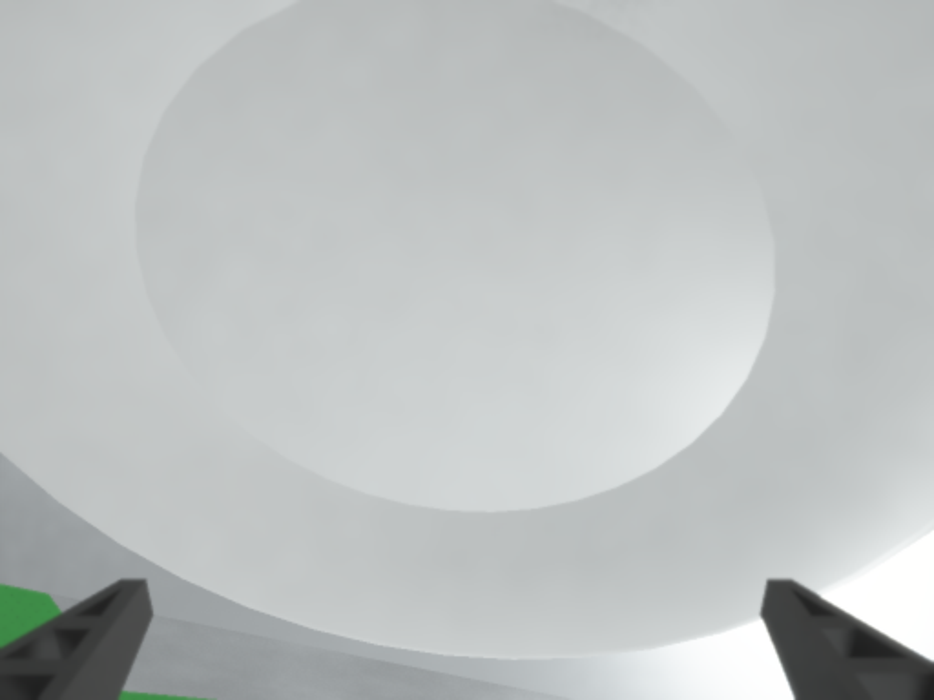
* **the plate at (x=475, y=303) offset above or below gripper aim (wrist camera):** Up 2.7cm
* **fingertip-to-point at (x=51, y=230) distance:** 11.6cm
* **shift to point the jaws at the point at (x=418, y=154):** Left 0.7cm, up 6.1cm
* **TCP lateral offset to the plate:** Right 0.4cm
